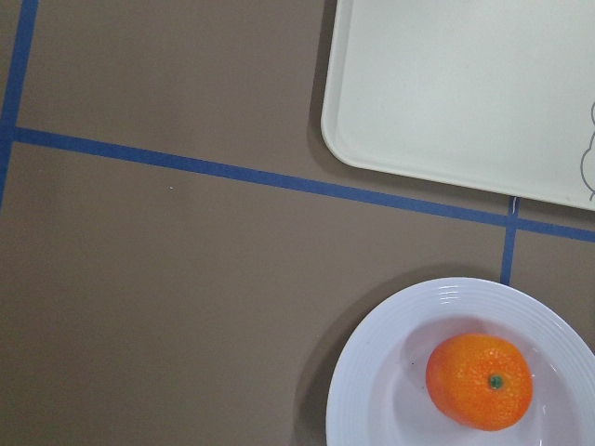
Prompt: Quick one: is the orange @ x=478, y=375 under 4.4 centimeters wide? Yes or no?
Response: No.

